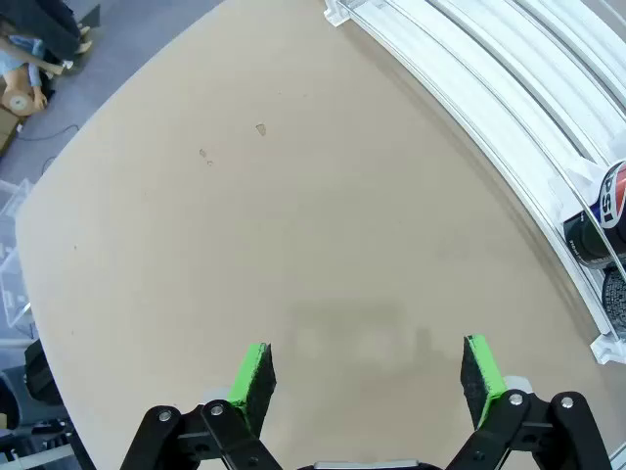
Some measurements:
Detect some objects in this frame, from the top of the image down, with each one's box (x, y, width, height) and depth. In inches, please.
white metal rack: [325, 0, 301, 363]; 8.9 in
Pepsi can: [563, 162, 63, 106]; 7.0 in
clear plastic bin: [0, 179, 32, 85]; 55.9 in
clear plastic bin: [0, 250, 33, 78]; 54.4 in
black mesh object: [24, 340, 39, 65]; 41.7 in

